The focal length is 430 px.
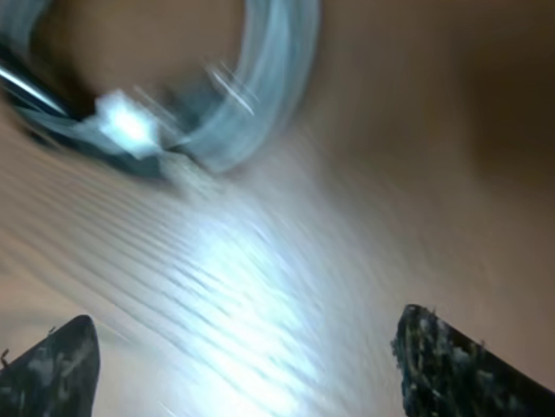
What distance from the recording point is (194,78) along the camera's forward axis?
164 millimetres

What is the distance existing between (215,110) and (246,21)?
1.36 inches

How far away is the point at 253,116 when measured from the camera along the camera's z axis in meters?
0.161

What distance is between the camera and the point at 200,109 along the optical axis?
0.543ft

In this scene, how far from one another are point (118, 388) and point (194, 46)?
16.3 cm

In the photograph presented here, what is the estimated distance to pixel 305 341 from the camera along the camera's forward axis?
17.1 centimetres

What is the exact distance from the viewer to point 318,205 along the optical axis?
160mm

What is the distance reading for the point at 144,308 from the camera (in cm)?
18.9

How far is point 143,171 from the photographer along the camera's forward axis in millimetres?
177

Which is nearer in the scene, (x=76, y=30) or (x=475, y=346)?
(x=475, y=346)

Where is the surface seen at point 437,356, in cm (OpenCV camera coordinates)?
(3.1, 2.9, 8.6)

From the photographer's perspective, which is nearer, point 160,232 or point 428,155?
point 428,155

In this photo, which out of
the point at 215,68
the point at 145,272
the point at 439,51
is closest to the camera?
the point at 439,51

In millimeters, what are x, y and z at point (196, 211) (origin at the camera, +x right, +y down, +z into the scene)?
(-34, 1, 174)

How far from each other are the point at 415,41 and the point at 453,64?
1.4 centimetres

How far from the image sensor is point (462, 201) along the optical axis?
0.147m

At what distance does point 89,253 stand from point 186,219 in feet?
0.182

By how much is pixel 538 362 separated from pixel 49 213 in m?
0.208

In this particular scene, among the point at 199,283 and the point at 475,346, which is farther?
the point at 199,283

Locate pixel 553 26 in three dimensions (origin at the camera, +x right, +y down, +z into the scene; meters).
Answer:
(0.081, -0.054, 0.132)

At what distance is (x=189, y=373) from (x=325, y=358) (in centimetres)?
6.3

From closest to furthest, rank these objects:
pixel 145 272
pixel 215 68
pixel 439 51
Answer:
pixel 439 51 < pixel 215 68 < pixel 145 272

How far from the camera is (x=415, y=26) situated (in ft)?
0.463
